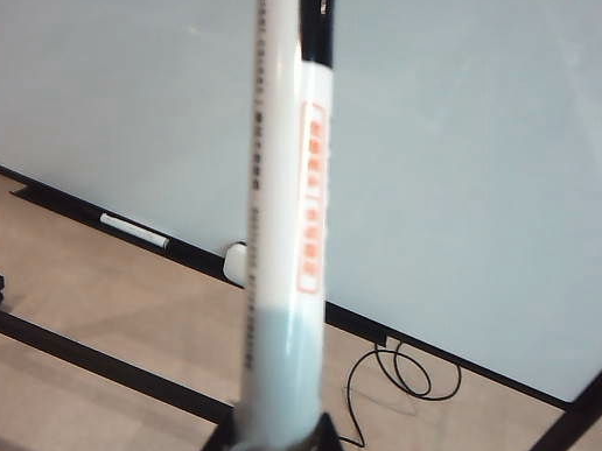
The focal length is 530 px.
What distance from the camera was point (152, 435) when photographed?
1292 millimetres

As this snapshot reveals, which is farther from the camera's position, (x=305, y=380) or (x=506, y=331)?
(x=506, y=331)

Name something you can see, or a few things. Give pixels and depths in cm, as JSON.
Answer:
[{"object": "marker pen", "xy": [288, 208], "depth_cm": 8.6}]

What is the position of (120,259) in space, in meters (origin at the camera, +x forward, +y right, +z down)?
(1.730, -0.573, 0.107)

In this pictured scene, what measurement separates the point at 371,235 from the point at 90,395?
3.170 feet

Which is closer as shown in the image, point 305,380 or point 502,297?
point 305,380

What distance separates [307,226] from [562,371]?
2.482ft

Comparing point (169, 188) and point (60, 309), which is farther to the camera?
point (60, 309)

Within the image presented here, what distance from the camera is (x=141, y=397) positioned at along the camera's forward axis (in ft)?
4.465

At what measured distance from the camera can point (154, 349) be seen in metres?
1.485

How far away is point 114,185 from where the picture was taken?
79.4 centimetres

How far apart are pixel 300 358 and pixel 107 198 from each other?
0.784 m

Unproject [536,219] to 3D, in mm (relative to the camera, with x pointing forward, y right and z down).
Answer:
(612, 276, -7)

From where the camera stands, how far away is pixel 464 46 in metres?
0.534

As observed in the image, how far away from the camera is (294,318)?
3.41 inches

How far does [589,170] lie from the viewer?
562 mm

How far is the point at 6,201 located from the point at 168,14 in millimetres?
1466

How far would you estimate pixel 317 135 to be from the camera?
87 mm
